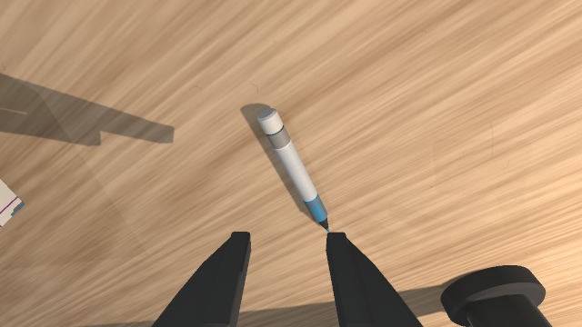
Tell me how far the end effector's fingertips are from the spot at <456, 158>.
Answer:
About 5.0 in
Is the pen at pixel <293, 163> at a distance of less than 4 in from the tips of the gripper fingers?
Answer:
Yes
Is the pointing axis of your fingers within 1 in of the spot at <230, 66>?
Answer:
No
The spot at <506, 269>, left of the hand or right of it?
Answer:
Right
Along the approach axis, how far is the spot at <230, 66> ahead of the jaws?
Answer:
About 1.9 in
